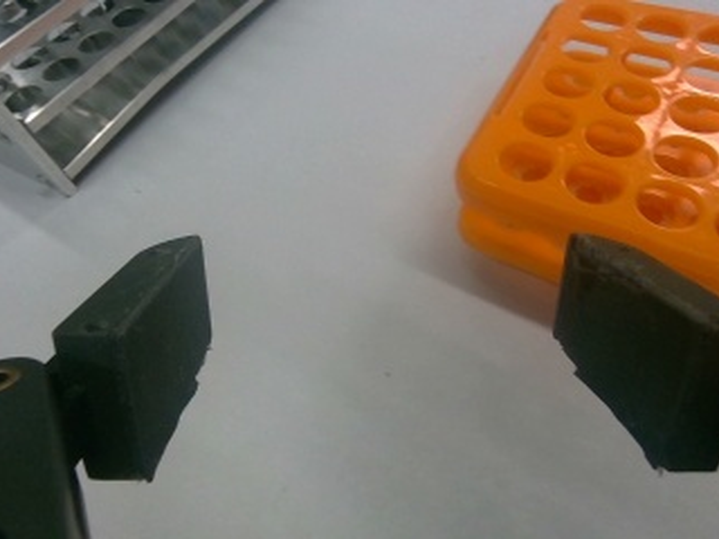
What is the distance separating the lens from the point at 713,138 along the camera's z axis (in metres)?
0.164

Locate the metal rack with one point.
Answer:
(64, 77)

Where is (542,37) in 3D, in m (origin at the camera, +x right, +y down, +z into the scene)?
(0.076, -0.096, 0.203)

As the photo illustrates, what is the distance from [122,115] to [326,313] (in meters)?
0.159

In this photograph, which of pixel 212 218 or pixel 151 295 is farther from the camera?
pixel 212 218

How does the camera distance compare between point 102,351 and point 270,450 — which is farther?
point 270,450

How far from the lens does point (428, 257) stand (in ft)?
0.679

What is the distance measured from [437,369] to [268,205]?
11.0 cm

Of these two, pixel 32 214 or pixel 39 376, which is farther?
pixel 32 214

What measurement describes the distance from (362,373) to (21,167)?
0.679 feet

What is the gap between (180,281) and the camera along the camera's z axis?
0.282 feet

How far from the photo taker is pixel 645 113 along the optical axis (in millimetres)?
174

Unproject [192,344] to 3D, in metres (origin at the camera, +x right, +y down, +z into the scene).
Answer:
(-0.031, 0.014, 0.089)

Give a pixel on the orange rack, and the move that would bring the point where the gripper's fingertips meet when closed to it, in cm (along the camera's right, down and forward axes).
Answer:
(681, 144), offset (10.2, -4.8, 5.2)

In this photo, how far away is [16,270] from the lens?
22.3cm

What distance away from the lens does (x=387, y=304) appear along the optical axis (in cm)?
19.7

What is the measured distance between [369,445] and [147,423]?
0.109m

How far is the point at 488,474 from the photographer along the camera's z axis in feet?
0.526

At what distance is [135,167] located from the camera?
9.91 inches
